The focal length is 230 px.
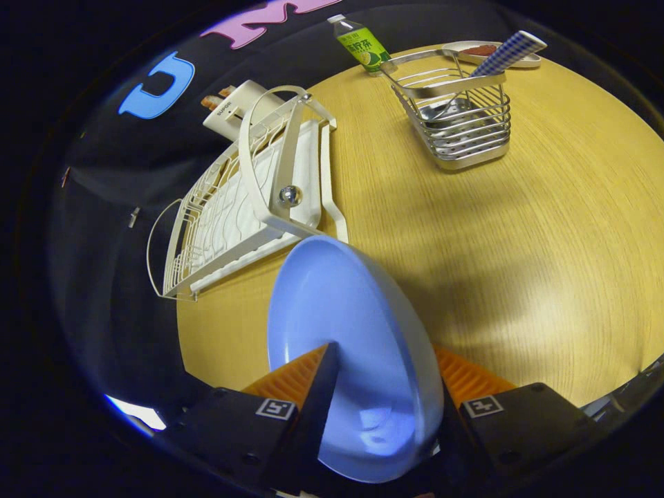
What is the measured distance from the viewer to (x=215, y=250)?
395 millimetres

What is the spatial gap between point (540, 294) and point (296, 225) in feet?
0.601

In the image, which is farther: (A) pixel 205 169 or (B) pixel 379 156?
(A) pixel 205 169

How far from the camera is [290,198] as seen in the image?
0.502ft

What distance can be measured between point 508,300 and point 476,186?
0.111 m

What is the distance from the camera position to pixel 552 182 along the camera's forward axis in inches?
4.33

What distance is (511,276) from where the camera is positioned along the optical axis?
121 mm

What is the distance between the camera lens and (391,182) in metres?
0.215

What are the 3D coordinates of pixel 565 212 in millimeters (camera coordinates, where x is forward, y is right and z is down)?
(100, 172, -36)

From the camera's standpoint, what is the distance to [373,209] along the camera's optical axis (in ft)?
0.715

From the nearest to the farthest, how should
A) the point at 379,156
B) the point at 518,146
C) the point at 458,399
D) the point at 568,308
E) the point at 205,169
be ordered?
the point at 458,399, the point at 568,308, the point at 518,146, the point at 379,156, the point at 205,169

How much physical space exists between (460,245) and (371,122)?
0.239 metres

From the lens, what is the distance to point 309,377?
9.9 cm

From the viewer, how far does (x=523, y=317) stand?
0.345 ft

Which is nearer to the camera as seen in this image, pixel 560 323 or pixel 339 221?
pixel 560 323

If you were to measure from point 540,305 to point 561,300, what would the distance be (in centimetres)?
1.8

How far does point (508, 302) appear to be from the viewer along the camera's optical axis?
0.117 m

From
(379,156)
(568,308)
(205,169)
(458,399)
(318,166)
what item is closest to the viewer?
(458,399)

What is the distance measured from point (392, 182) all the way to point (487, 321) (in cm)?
17.0

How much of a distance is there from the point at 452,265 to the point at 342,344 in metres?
0.106

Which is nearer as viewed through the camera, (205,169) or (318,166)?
(318,166)

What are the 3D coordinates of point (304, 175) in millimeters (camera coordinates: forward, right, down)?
(289, -40, -112)

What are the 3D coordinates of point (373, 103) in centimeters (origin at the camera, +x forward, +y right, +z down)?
(28.6, 4.9, -26.7)
